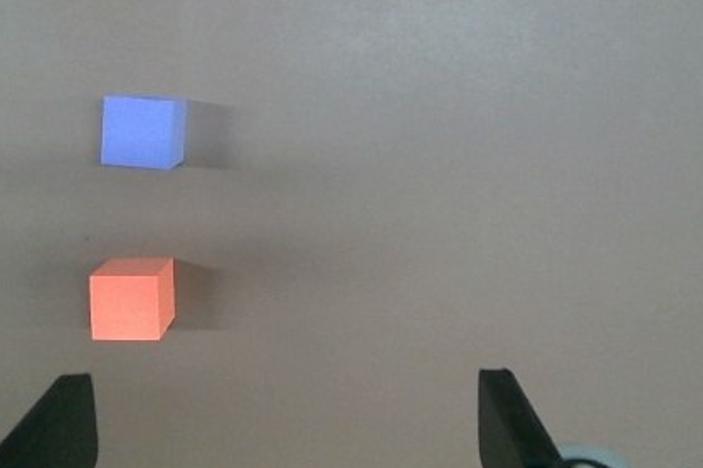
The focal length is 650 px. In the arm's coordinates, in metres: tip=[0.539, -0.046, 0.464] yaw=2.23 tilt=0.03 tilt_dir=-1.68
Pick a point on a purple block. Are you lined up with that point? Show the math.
Purple block: pixel (145, 130)
Going straight down, the gripper lands at: (325, 162)
Offset right in the picture: about -0.153 m
Offset up in the picture: about 0.038 m
Picture right, in the arm's axes = (cos(yaw), sin(yaw)) = (cos(2.23), sin(2.23)) = (-0.612, 0.790)
Picture up, in the arm's axes = (-sin(yaw), cos(yaw)) = (-0.790, -0.612)
Move = offset right * picture right + offset up * picture up = -0.153 * (-0.612, 0.790) + 0.038 * (-0.790, -0.612) = (0.064, -0.144) m
Goal = tip + move = (0.539, -0.046) + (0.064, -0.144) = (0.603, -0.190) m
Distance to move = sqrt(0.064^2 + (-0.144)^2) = 0.158 m
Lined up (within 0.02 m)? 0.158 >= 0.02, so no
